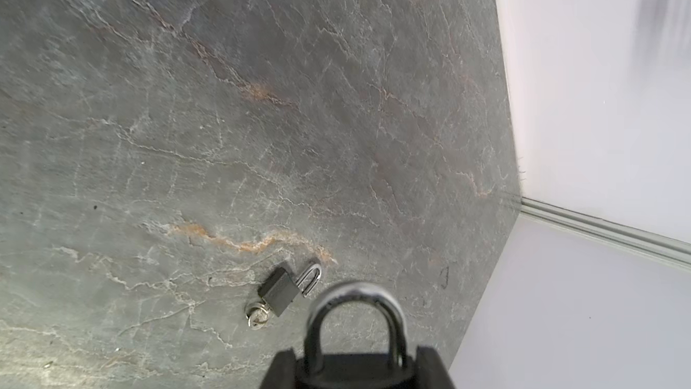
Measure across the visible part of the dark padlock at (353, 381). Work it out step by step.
True size ≈ 2.8 cm
Endpoints: (296, 382), (414, 380)
Size in pixels = √((414 − 296)² + (382 − 380)²) = 118 px
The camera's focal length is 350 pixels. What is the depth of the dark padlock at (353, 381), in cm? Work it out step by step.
Depth = focal length × true size / size in pixels = 350 × 2.8 / 118 = 8.3 cm
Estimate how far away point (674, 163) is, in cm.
58.0
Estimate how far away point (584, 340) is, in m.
0.690
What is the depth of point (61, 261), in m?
0.188
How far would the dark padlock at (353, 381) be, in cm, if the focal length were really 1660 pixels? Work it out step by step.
Depth = focal length × true size / size in pixels = 1660 × 2.8 / 118 = 39.4 cm
